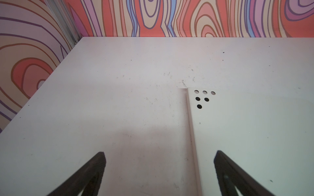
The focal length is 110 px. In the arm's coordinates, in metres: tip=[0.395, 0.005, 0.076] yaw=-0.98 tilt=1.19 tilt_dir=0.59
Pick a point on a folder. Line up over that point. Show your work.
Folder: pixel (246, 135)
Going straight down, the gripper lands at: (156, 173)
Error right in the picture ≈ 0.135 m
Error up in the picture ≈ 0.043 m
Picture right, in the arm's axes = (cos(yaw), sin(yaw)) = (cos(-0.98), sin(-0.98)) = (0.557, -0.830)
Picture up, in the arm's axes = (-sin(yaw), cos(yaw)) = (0.830, 0.557)
Move = error right · picture right + error up · picture up = 0.135 · (0.557, -0.830) + 0.043 · (0.830, 0.557) = (0.111, -0.088) m
Target = tip + move = (0.395, 0.005) + (0.111, -0.088) = (0.506, -0.083) m
Length of the move = √(0.111² + (-0.088)²) = 0.142 m
Lined up to begin with (within 0.02 m)? 0.142 ≥ 0.02, so no
